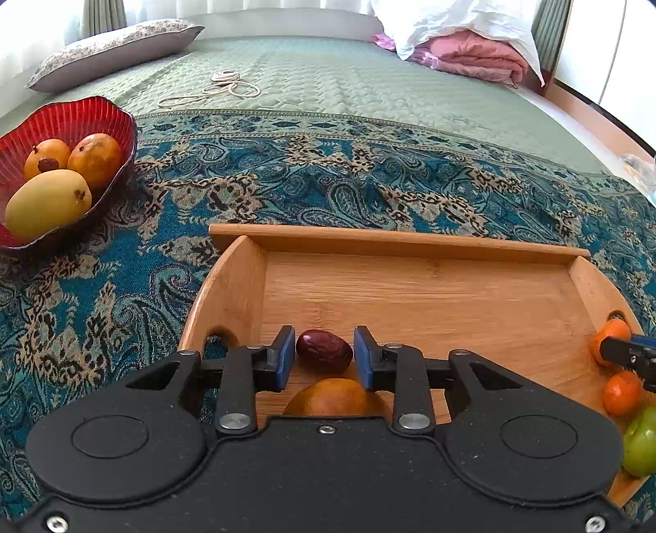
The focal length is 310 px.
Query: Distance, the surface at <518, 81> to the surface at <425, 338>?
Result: 136.7 centimeters.
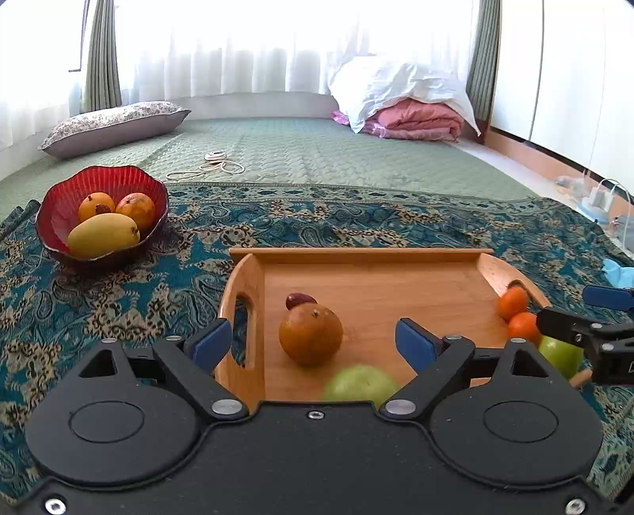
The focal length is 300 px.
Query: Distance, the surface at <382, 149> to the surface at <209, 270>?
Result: 87.6 centimeters.
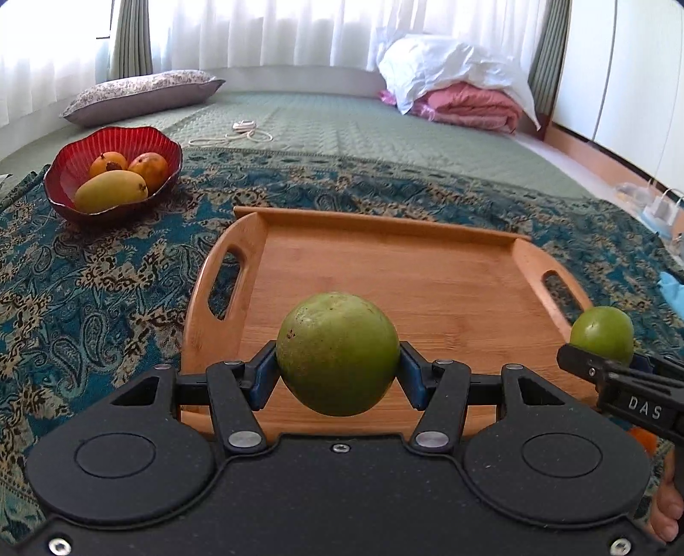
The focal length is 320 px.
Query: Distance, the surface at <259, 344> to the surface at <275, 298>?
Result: 5.0 centimeters.
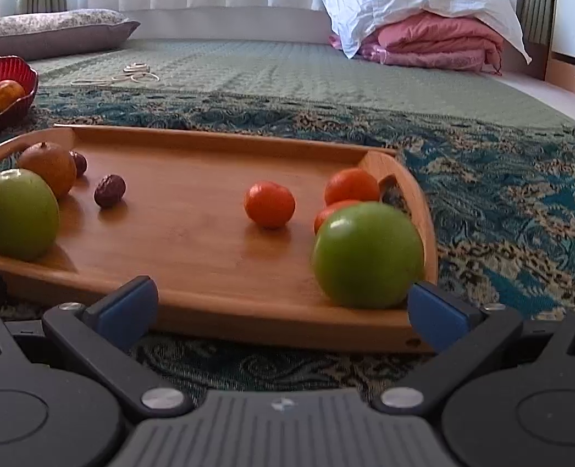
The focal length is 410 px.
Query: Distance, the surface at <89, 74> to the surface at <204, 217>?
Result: 76.0 centimeters.
